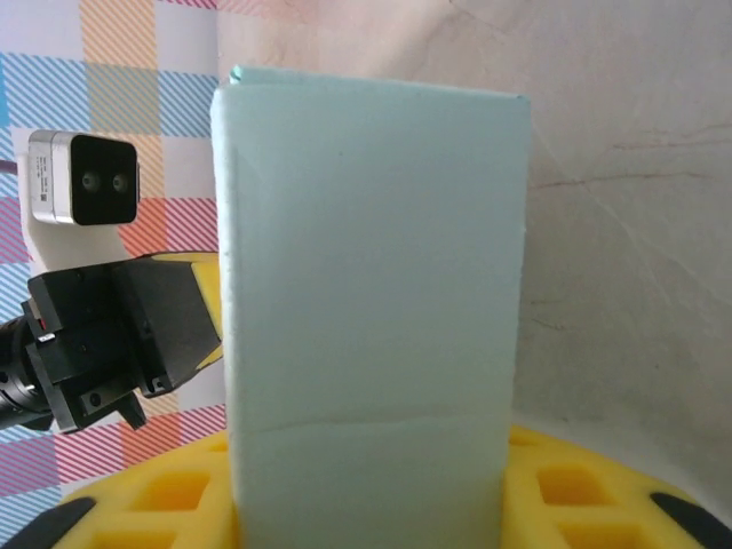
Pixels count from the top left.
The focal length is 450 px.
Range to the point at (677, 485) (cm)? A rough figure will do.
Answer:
The point at (677, 485) sits about 9 cm away.
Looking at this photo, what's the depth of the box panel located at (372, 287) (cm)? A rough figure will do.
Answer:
It's about 6 cm away.
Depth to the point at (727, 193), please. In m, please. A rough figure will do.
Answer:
Roughly 0.08 m from the viewpoint.
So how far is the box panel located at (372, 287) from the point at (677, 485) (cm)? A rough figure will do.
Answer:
They're about 8 cm apart.
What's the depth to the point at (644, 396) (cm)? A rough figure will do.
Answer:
Somewhere near 10 cm.
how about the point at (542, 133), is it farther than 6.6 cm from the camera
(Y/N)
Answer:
Y
